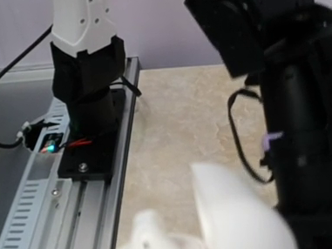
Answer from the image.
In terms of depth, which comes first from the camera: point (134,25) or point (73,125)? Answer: point (73,125)
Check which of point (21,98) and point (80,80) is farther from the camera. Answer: point (21,98)
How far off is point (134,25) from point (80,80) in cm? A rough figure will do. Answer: 28
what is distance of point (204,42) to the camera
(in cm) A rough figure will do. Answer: 78
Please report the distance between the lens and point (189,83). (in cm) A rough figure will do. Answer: 71
